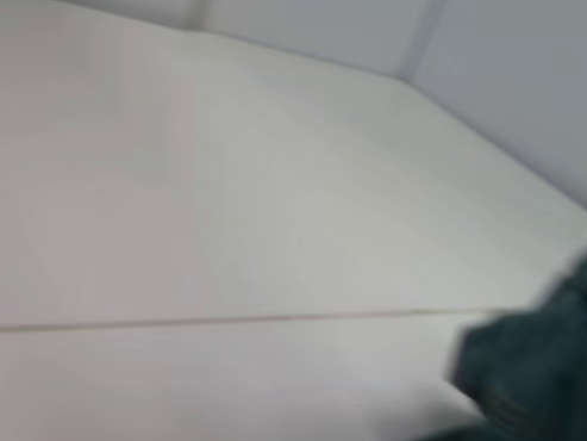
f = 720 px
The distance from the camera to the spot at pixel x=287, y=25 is 106 cm.
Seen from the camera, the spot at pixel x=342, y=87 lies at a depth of 103 cm.
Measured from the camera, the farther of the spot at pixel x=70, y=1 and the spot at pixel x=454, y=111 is the spot at pixel x=454, y=111.
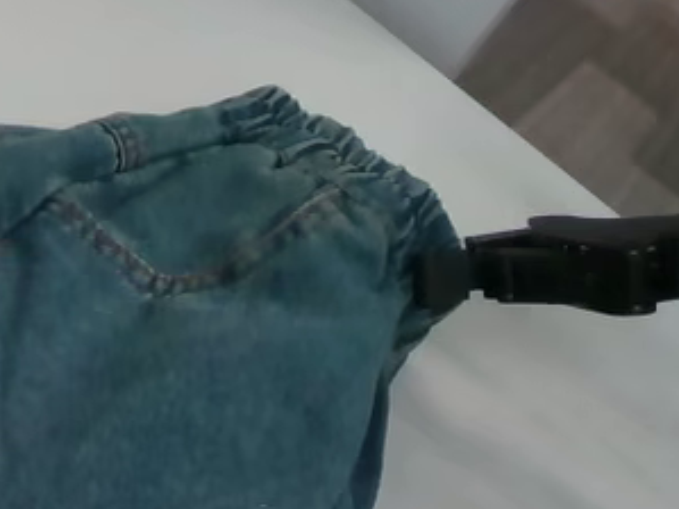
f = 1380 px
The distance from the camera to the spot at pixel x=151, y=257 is 47 cm.
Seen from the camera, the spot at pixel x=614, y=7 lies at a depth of 352 cm.
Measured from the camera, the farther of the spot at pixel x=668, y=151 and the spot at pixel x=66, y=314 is the spot at pixel x=668, y=151.
